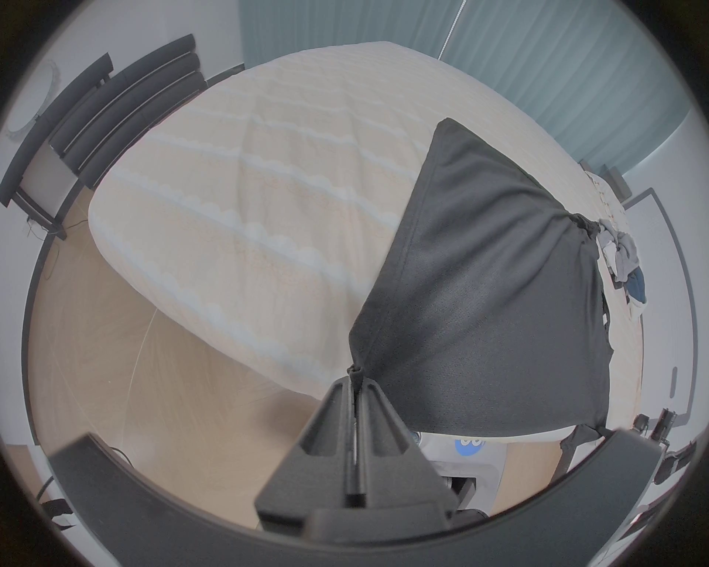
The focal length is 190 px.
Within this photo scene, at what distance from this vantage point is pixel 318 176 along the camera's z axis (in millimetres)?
175

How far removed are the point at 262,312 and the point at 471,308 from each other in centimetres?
17.8

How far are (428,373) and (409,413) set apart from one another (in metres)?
0.035

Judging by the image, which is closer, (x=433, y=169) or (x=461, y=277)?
(x=461, y=277)

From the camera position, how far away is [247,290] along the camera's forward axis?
0.135m

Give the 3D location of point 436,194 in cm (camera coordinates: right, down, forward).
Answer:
(9.3, -9.8, 19.2)

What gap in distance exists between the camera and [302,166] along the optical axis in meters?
0.176

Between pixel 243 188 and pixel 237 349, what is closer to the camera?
pixel 237 349

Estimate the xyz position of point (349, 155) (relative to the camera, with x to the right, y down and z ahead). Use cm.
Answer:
(-0.5, -14.2, 19.1)

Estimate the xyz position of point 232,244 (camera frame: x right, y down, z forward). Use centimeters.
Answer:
(-10.0, -3.1, 14.1)

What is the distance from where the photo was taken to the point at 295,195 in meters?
0.163

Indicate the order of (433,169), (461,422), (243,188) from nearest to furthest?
(461,422) → (243,188) → (433,169)

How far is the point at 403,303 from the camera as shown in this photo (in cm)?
14.8

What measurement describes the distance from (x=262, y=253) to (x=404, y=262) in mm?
117

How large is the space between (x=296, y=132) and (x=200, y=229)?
0.162 metres

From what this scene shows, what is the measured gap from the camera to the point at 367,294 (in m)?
0.149

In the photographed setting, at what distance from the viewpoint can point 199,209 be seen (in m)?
0.144

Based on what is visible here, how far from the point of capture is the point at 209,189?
0.496 feet

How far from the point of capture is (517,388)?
0.152m

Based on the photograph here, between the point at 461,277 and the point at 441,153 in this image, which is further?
the point at 441,153

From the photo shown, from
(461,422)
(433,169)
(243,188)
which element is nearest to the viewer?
(461,422)

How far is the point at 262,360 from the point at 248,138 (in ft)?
0.803

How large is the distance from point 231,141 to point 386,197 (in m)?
0.200
